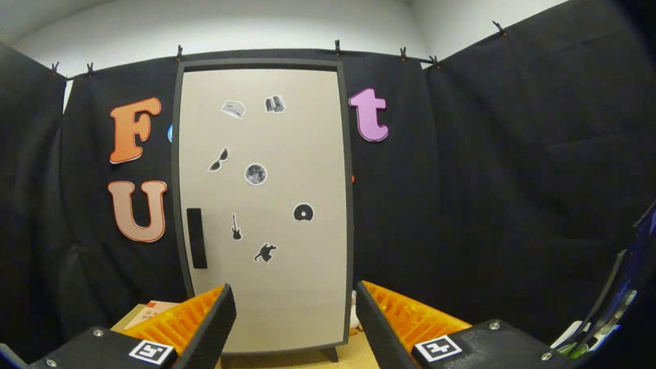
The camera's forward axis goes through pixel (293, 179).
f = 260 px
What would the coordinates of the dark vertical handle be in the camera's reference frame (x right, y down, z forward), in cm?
(-16.6, 11.7, 41.7)
